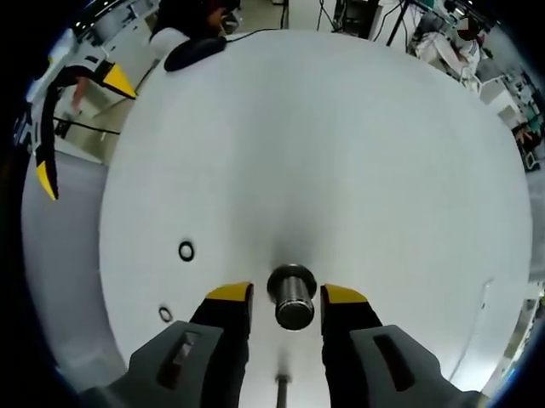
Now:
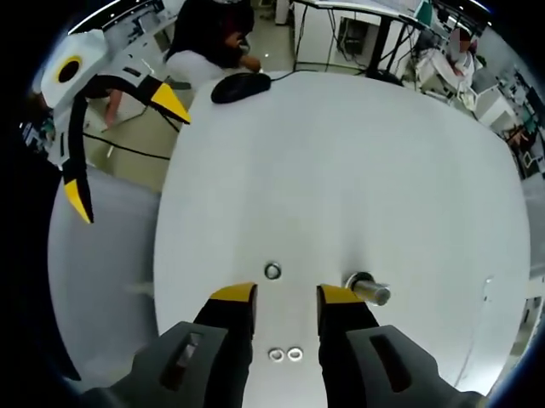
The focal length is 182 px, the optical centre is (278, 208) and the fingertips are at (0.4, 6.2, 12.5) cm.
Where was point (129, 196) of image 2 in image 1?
[87, 175]
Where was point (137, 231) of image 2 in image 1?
[90, 208]
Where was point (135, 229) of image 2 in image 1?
[88, 205]
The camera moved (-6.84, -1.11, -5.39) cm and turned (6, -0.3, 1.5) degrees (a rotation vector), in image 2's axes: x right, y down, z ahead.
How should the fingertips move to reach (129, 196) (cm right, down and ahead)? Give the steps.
Same point in image 1: (87, 175)
Lens distortion: too large to triangulate
Depth by eye: about 19.4 cm
Right of the camera: about -21.3 cm
Down from the camera: about -1.7 cm
From the fingertips = (right, down, depth) - fingertips = (-21.3, -1.7, 19.4) - (0.4, 6.2, 12.5) = (-21.7, -7.9, 6.9) cm
Is that point where the fingertips would close? no
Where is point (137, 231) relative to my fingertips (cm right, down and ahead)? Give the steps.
Same point in image 1: (90, 208)
Lens distortion: too large to triangulate
Depth by eye: about 20.7 cm
Right of the camera: about -20.9 cm
Down from the camera: about 3.5 cm
From the fingertips = (right, down, depth) - fingertips = (-20.9, 3.5, 20.7) - (0.4, 6.2, 12.5) = (-21.3, -2.7, 8.2) cm
Is that point where the fingertips would close? no
